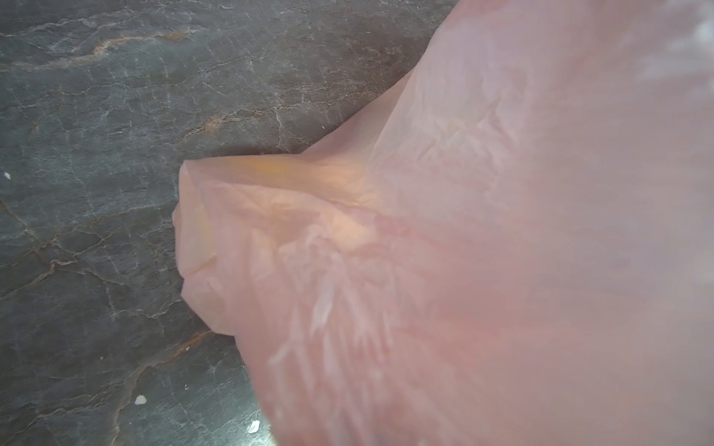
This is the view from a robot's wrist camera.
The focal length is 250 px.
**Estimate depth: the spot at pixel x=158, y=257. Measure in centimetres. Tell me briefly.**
Approximately 20.0 centimetres.

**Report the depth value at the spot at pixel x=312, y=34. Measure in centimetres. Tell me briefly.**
30.8 centimetres or so.

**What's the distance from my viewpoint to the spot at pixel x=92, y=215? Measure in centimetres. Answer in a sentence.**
The depth is 19.4 centimetres.

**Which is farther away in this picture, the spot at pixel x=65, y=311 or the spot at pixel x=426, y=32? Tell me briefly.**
Looks like the spot at pixel x=426, y=32.

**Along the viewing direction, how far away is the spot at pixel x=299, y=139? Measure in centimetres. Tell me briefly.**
Around 26.5 centimetres.

